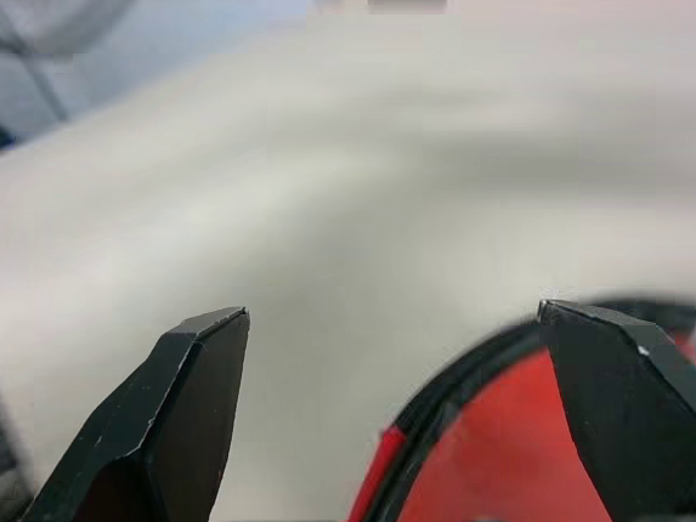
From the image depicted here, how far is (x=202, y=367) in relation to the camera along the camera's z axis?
0.07 meters

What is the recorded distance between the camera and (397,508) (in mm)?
137

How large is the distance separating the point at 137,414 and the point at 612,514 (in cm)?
7.3

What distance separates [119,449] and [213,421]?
0.02 m

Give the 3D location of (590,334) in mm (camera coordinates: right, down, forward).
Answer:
(42, 13, 83)

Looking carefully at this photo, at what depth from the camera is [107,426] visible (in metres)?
0.06

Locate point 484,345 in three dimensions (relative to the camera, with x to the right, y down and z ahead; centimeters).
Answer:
(4.9, 3.0, 17.2)

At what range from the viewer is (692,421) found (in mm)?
60

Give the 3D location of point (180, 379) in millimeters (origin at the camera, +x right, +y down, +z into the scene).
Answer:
(-24, 17, 67)

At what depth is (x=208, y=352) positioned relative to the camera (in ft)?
0.25

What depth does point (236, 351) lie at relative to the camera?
0.09 meters

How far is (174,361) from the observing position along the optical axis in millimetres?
69

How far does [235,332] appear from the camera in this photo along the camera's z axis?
0.301 feet

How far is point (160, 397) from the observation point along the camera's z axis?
6.3 cm

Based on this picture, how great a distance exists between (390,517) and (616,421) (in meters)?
0.08
